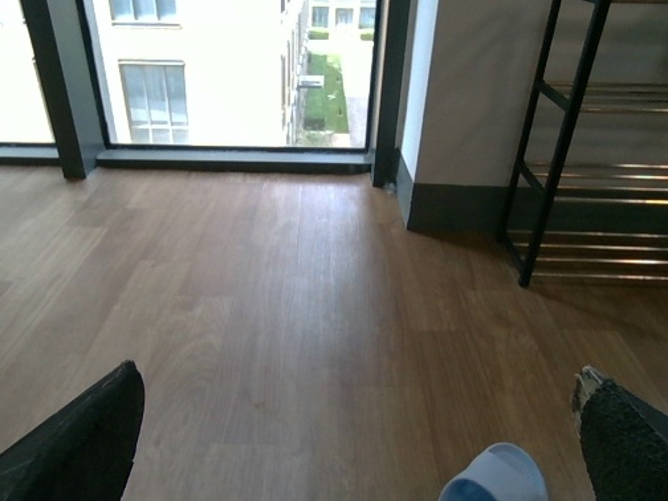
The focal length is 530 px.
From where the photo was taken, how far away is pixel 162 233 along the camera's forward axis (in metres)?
1.167

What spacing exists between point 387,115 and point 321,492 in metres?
0.974

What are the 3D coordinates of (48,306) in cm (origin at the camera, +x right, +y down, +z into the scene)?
(-50.9, 10.0, 90.7)

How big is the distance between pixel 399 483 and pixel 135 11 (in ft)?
4.367

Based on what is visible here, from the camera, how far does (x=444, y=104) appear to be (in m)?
1.030

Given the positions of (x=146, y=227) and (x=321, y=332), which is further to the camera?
(x=146, y=227)

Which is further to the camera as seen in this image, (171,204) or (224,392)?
(171,204)

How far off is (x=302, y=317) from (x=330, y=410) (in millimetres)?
214

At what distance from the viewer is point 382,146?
4.576 ft

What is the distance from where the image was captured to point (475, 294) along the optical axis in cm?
98.7

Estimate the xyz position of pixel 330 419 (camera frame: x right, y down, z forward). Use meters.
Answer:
(-0.005, 0.230, 0.712)

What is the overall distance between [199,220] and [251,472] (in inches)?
28.19

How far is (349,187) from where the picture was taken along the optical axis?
1.436 meters

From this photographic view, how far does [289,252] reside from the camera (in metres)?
1.105

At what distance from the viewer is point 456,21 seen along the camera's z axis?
955mm

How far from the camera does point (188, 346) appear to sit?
2.710 feet

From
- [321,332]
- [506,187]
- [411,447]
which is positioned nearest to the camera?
[411,447]

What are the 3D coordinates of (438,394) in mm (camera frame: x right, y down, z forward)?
(148, 206, 759)

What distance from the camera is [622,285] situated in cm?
102.9

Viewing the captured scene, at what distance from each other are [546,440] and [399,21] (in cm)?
94.8

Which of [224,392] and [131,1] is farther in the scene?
[131,1]

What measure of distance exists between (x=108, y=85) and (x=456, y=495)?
139.3 cm

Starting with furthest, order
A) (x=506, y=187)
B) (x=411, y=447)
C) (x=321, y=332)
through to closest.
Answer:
(x=506, y=187), (x=321, y=332), (x=411, y=447)
